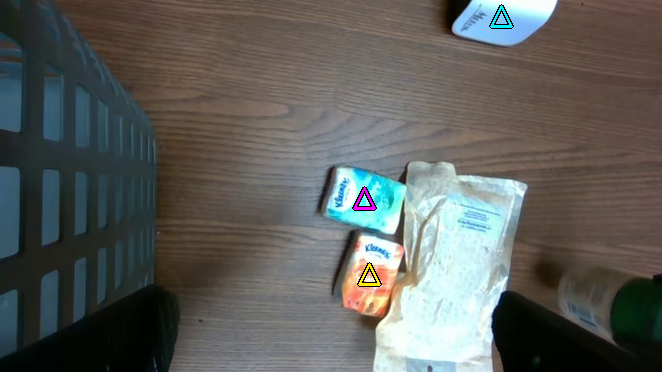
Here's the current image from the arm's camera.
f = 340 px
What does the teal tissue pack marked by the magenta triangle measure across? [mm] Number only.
56

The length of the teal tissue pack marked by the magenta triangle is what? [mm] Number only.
78

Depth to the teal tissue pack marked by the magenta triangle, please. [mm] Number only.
328

